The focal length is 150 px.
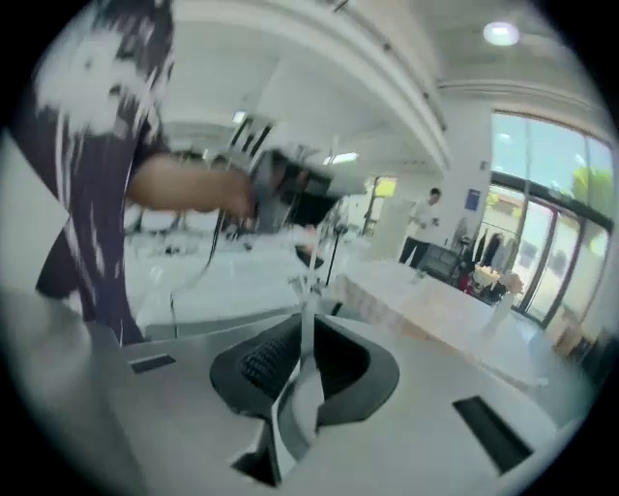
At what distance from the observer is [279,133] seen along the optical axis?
319.6 cm

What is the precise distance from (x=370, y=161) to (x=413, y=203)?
6.947 ft

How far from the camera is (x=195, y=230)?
94.4 cm

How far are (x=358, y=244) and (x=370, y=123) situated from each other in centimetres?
351.0

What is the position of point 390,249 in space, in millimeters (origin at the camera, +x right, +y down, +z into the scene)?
(2193, 131, 3673)

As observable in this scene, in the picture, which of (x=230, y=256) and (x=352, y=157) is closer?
(x=230, y=256)

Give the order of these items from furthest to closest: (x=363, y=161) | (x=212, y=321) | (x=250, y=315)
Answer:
(x=363, y=161) > (x=250, y=315) > (x=212, y=321)

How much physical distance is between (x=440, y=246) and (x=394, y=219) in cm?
135.3

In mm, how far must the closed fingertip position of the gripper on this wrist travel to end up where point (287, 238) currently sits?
1293

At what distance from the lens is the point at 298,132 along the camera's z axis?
3047 millimetres

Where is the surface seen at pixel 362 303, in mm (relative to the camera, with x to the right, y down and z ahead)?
(287, 321, 739)

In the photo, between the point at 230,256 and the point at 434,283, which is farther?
the point at 230,256

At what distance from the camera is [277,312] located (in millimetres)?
1411

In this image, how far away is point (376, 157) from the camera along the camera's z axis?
3.751m

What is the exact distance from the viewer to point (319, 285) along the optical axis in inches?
103.35

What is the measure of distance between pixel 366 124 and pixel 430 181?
2.315 meters

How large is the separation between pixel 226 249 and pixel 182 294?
0.833m

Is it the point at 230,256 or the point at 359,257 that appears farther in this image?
the point at 359,257

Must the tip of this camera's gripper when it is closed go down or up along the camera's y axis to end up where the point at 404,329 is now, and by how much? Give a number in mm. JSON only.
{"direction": "down", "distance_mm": 327}

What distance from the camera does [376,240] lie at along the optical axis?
159.35 inches

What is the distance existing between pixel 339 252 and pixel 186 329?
424.7 cm

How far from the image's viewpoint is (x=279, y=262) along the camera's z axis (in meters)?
1.723

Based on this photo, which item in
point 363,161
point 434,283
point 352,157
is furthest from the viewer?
point 363,161

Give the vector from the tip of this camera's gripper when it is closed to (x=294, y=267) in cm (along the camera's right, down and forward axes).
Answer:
(-16.2, 21.2, 154.3)

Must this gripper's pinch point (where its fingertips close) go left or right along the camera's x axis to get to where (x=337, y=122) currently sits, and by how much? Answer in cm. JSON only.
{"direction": "right", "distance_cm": 55.0}

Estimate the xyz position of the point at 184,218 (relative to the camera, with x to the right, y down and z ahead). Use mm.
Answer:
(-1003, -210, 956)

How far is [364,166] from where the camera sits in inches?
187.45
